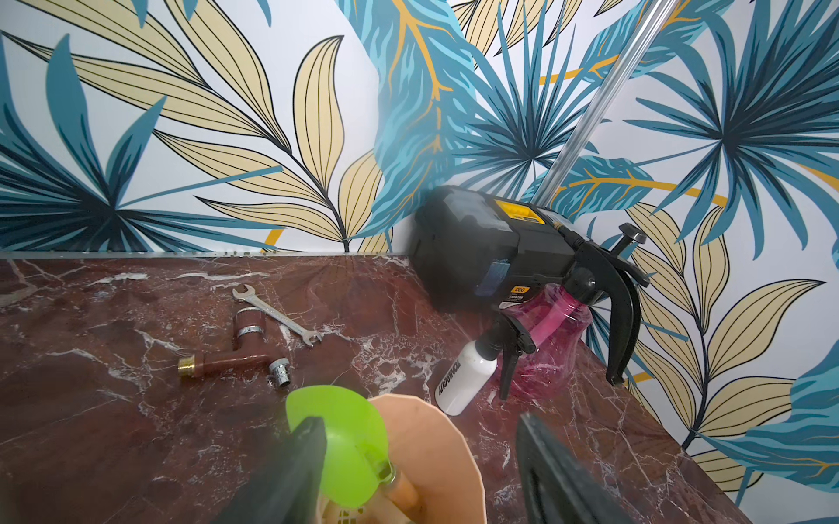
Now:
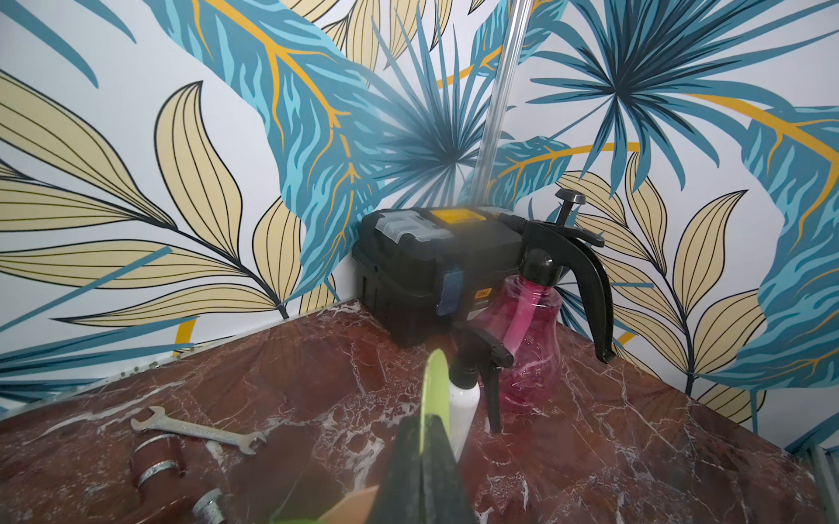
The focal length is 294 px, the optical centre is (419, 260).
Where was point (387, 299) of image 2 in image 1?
[435, 266]
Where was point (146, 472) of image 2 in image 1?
[244, 329]
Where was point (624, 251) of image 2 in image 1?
[670, 298]
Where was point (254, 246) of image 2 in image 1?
[341, 185]
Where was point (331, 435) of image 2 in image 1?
[368, 355]
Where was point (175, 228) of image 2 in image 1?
[290, 153]
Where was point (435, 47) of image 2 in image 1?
[550, 44]
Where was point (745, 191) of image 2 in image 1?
[821, 283]
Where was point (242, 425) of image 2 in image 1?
[305, 323]
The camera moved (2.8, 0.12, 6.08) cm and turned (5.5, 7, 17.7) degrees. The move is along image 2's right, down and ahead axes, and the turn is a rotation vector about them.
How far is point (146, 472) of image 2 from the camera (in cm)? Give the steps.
Match in image 1: (244, 329)
Lens distortion: small, but non-square pixels can throw off triangulation
Estimated depth ≈ 27.0 cm
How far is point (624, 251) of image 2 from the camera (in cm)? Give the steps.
Match in image 1: (670, 298)
Lens distortion: small
Corrected for the turn = (670, 298) rotated by (-5.5, -7, -17.7) degrees = (619, 255)
Disparity in x = 619 - 624 = -5 px, too small to triangulate
Estimated depth ≈ 62.4 cm
